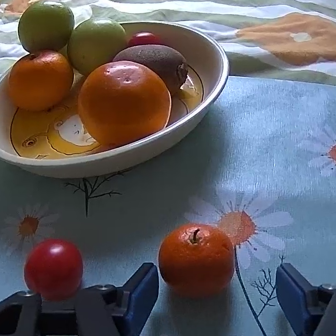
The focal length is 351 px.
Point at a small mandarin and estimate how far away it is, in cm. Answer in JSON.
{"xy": [195, 261], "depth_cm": 15.4}
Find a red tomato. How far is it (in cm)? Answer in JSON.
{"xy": [53, 268], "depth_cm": 15.7}
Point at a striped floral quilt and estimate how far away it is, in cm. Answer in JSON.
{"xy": [257, 3], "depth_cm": 87.5}
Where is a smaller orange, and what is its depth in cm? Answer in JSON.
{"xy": [41, 80], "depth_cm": 24.6}
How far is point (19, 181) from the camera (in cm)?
22.7
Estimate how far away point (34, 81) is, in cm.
24.5
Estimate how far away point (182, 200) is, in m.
0.214
